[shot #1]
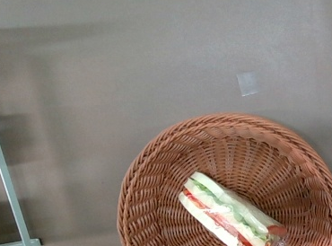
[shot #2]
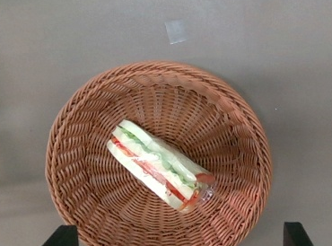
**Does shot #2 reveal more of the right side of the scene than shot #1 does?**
Yes

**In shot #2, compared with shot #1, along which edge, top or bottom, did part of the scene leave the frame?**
Top

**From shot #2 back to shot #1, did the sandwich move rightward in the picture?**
Yes

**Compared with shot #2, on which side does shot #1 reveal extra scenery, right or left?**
Left

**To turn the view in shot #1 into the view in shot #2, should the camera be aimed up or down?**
Down

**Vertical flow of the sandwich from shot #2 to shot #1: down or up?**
Down

